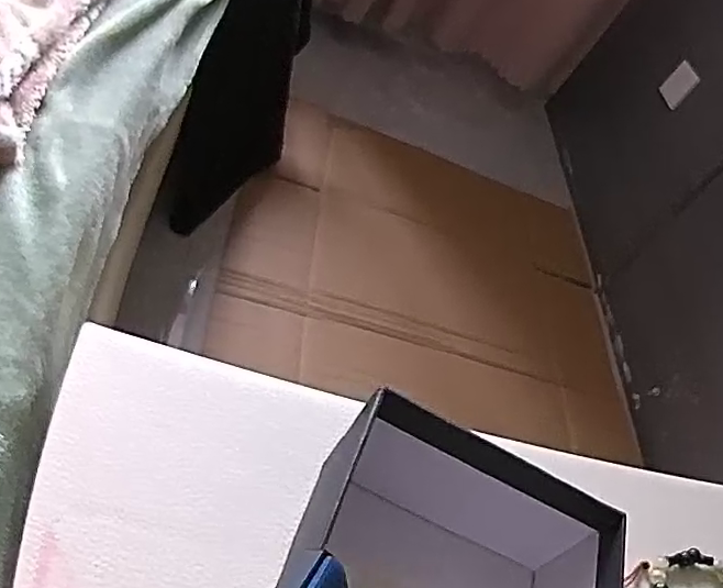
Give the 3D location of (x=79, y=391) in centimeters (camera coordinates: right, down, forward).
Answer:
(-10.9, 3.3, 23.9)

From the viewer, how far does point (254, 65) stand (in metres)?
0.804

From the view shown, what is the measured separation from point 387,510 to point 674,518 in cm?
17.0

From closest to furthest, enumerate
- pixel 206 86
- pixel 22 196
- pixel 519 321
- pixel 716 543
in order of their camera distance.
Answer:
pixel 22 196 → pixel 716 543 → pixel 206 86 → pixel 519 321

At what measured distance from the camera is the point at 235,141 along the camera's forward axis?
0.925m

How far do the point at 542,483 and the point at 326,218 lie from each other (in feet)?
2.924

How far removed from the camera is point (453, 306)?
1.072m

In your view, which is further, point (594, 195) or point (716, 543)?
point (594, 195)

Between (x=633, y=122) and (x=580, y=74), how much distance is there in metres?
0.338

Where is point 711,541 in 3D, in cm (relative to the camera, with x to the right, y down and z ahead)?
(18.7, 13.6, 31.5)

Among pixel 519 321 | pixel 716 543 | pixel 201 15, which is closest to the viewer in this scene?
pixel 716 543

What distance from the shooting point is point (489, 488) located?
0.777 feet

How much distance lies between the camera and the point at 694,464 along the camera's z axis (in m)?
0.894

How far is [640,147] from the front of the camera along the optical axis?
1.276 meters

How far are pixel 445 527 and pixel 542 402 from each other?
791mm

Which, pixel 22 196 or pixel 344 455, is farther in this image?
pixel 22 196

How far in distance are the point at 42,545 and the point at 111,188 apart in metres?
0.213

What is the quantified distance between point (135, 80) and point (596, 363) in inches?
37.33

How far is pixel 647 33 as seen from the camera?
1.369 meters

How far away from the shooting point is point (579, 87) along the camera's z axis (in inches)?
62.50

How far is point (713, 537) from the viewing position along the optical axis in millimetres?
317

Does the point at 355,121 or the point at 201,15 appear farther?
the point at 355,121

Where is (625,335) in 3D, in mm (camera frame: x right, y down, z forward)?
(471, 72, 1144)
